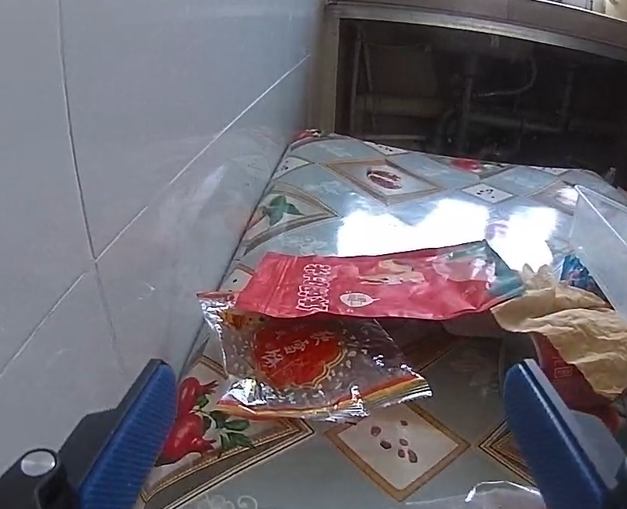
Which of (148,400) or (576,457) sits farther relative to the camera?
(148,400)

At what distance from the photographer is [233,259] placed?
0.50m

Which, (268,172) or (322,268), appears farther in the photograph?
(268,172)

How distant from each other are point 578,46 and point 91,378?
134.7cm

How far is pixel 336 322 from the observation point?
350mm

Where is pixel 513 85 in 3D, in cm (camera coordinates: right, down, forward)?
(66.1, -56.1, 142.0)

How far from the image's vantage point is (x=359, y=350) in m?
0.32

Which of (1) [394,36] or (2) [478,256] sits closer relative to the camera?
(2) [478,256]

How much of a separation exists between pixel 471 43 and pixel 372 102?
52.5 centimetres

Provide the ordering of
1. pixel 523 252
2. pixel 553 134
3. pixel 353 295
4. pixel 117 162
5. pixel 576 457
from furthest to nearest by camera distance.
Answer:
pixel 553 134, pixel 523 252, pixel 353 295, pixel 117 162, pixel 576 457

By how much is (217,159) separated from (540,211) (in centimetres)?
43.5

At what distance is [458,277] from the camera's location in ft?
1.22

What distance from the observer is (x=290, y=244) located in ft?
1.57

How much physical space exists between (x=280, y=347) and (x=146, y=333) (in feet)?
0.32

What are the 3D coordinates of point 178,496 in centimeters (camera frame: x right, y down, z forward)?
(-7.9, 13.9, 24.3)

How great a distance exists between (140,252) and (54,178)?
4.13 inches

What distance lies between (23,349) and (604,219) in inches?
15.87

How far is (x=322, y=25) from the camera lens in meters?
1.10

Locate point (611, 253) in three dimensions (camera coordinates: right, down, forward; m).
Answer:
(0.238, 0.000, 0.329)

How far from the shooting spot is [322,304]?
34.3 cm

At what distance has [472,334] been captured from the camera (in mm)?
357

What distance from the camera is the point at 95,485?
2.78 inches

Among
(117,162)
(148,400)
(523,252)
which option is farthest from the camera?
(523,252)
